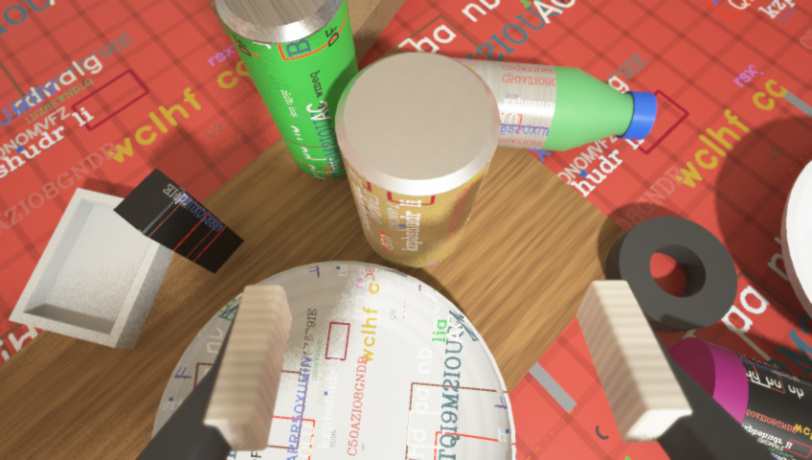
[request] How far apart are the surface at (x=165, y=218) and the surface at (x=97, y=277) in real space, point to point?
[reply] 0.105 m
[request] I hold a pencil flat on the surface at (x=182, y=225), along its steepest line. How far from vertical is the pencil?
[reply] 0 degrees
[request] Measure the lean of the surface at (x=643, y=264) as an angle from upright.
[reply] 90 degrees
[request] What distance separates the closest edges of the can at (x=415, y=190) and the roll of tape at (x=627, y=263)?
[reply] 0.091 m
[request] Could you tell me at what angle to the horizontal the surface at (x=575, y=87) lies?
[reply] 5 degrees
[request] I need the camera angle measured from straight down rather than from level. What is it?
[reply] 19 degrees
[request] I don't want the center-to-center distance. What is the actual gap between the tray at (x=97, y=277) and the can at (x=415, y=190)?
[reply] 0.114 m
